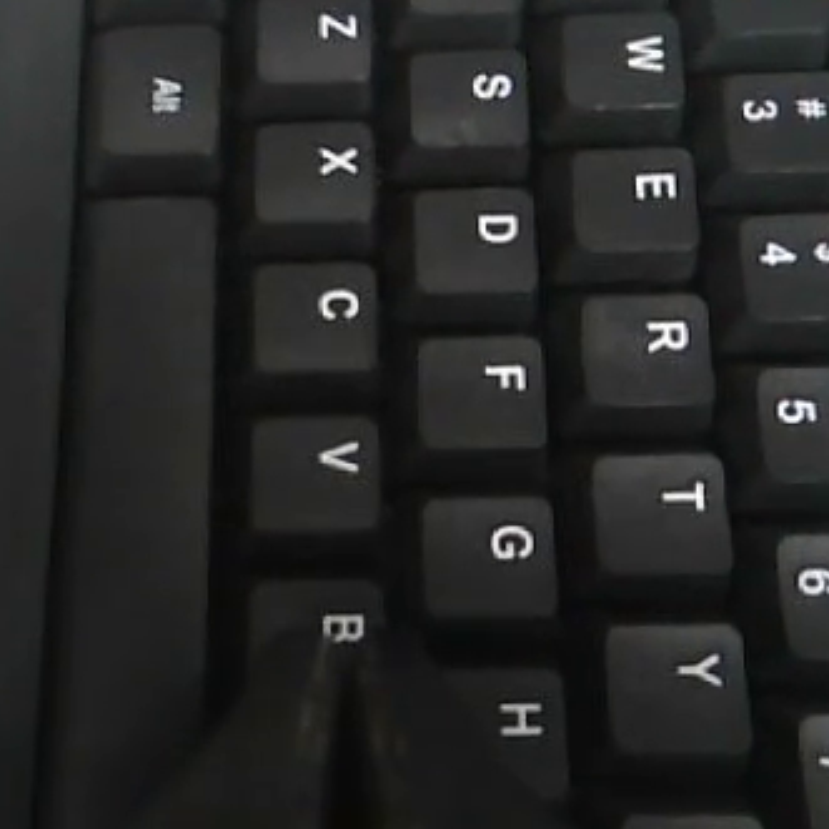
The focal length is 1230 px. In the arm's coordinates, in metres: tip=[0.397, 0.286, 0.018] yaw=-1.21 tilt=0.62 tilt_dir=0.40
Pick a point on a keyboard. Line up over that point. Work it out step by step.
Keyboard: at (584, 286)
Going straight down, the gripper lands at: (345, 781)
Gap right in the picture ≈ 0.028 m
Gap up in the picture ≈ 0.056 m
Picture right, in the arm's axes = (cos(yaw), sin(yaw)) = (cos(-1.21), sin(-1.21)) = (0.353, -0.936)
Picture up, in the arm's axes = (-sin(yaw), cos(yaw)) = (0.936, 0.353)
Move = gap right × picture right + gap up × picture up = 0.028 × (0.353, -0.936) + 0.056 × (0.936, 0.353) = (0.062, -0.006) m
New position = tip + move = (0.397, 0.286) + (0.062, -0.006) = (0.459, 0.280) m
Distance to move = √(0.062² + (-0.006)²) = 0.062 m
Lined up already (within 0.02 m)? 0.062 ≥ 0.02, so no
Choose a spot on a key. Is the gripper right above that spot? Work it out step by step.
Key: at (622, 206)
Going straight down, the gripper lands at: (345, 781)
Gap right in the picture ≈ 0.032 m
Gap up in the picture ≈ 0.066 m
Picture right, in the arm's axes = (cos(yaw), sin(yaw)) = (cos(-1.21), sin(-1.21)) = (0.353, -0.936)
Picture up, in the arm's axes = (-sin(yaw), cos(yaw)) = (0.936, 0.353)
Move = gap right × picture right + gap up × picture up = 0.032 × (0.353, -0.936) + 0.066 × (0.936, 0.353) = (0.073, -0.007) m
New position = tip + move = (0.397, 0.286) + (0.073, -0.007) = (0.470, 0.279) m
Distance to move = √(0.073² + (-0.007)²) = 0.073 m
Lined up (within 0.02 m)? 0.073 ≥ 0.02, so no
